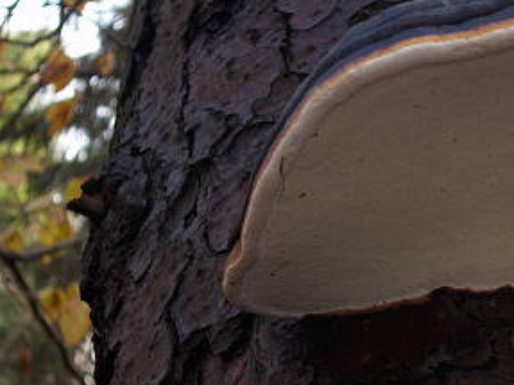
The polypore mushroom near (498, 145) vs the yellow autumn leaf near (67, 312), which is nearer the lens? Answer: the polypore mushroom
